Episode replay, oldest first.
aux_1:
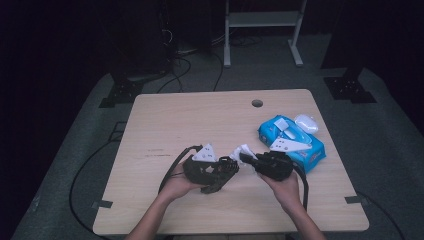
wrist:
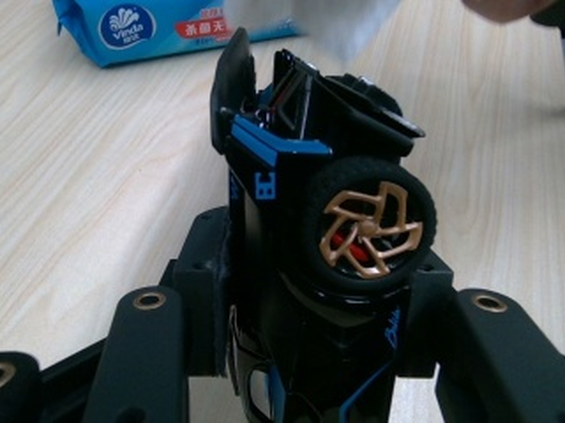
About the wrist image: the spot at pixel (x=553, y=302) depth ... 7.7in
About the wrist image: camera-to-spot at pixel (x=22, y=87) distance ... 10.0in
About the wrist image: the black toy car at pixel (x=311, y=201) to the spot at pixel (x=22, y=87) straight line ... 10.9in
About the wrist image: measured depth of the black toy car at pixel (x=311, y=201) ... 2.7in
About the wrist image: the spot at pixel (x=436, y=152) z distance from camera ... 9.7in
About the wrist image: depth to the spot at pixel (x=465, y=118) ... 10.4in
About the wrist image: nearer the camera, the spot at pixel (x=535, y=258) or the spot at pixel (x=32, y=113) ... the spot at pixel (x=535, y=258)
